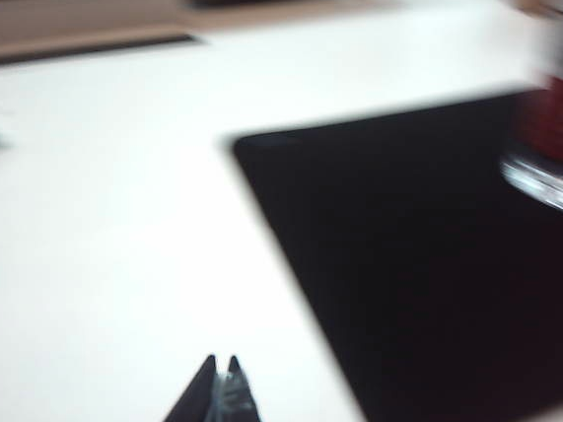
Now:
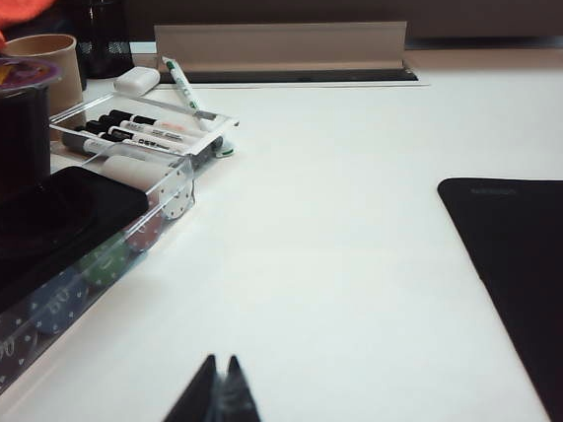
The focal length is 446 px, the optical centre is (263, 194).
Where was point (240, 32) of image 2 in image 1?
[1, 12]
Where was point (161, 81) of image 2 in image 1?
out of view
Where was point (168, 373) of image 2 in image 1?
out of view
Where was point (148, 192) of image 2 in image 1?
out of view
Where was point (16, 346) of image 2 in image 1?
out of view
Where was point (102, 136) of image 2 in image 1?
out of view
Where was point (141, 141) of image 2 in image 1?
out of view
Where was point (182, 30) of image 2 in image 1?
out of view
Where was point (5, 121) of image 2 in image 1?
out of view
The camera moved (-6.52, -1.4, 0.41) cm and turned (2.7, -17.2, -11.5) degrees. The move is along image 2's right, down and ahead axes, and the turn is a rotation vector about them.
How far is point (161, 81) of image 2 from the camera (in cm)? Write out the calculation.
Same point in image 1: out of view, so can't triangulate
Depth ~ 61.2 cm
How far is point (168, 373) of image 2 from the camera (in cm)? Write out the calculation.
Same point in image 1: out of view, so can't triangulate
Depth ~ 24.5 cm
